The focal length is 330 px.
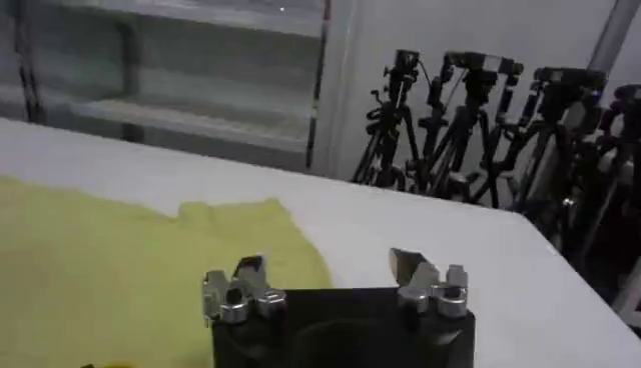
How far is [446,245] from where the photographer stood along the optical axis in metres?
0.474

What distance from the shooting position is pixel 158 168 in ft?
1.925

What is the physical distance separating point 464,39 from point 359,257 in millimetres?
1361

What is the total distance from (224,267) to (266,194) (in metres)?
0.205

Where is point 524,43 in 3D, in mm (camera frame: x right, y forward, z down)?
(851, 1399, -626)

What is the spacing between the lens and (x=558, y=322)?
1.160ft

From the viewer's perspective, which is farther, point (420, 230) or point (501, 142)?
point (501, 142)

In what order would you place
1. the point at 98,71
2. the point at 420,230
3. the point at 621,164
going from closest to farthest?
the point at 420,230 → the point at 621,164 → the point at 98,71

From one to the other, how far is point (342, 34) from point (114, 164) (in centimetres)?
106.8

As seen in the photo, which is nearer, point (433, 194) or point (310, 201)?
point (310, 201)

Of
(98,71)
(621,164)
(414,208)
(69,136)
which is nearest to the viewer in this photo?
(414,208)

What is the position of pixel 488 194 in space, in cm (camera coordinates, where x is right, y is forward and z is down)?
(73.1, 147.5, 1.8)

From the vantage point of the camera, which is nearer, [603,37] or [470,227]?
[470,227]

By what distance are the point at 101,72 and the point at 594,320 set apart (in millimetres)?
1638

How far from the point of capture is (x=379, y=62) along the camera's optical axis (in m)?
1.478

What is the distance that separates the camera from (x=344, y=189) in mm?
609

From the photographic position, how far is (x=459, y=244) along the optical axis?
0.483 metres

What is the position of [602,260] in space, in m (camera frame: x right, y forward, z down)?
(1.013, 1.196, 0.255)

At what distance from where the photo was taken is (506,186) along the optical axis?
142.8 centimetres

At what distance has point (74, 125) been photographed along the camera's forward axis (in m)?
1.230

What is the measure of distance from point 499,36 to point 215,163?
1.359m

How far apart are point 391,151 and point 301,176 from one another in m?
0.517

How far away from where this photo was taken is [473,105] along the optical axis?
112.8cm
